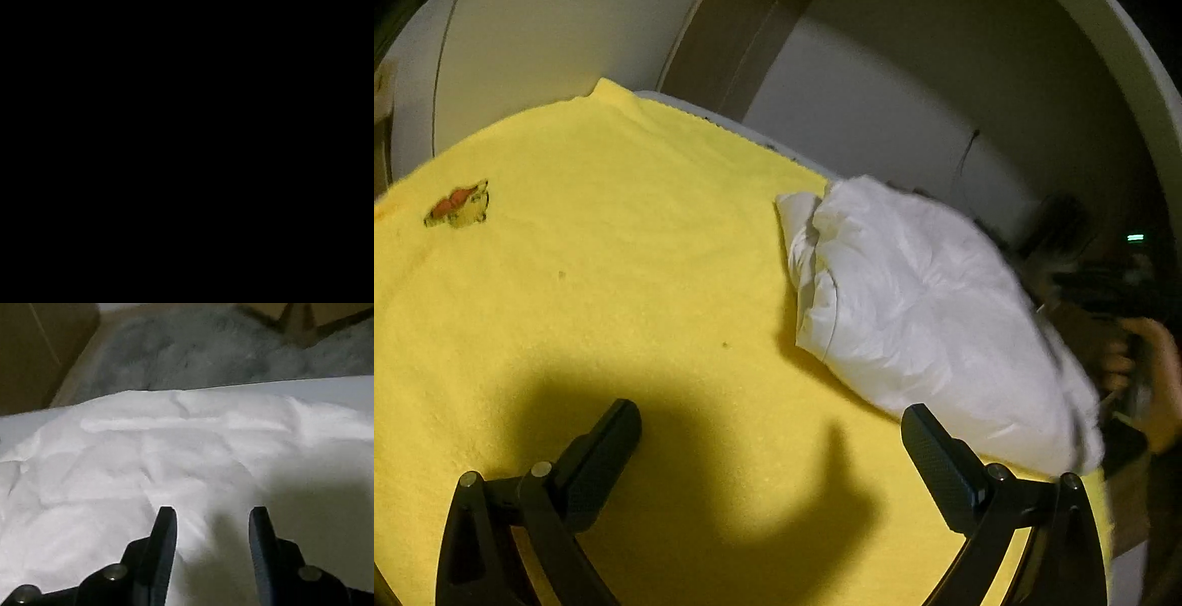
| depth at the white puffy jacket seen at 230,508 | 0.212 m |
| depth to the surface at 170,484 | 0.227 m |
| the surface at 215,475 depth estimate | 0.226 m |
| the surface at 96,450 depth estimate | 0.253 m |
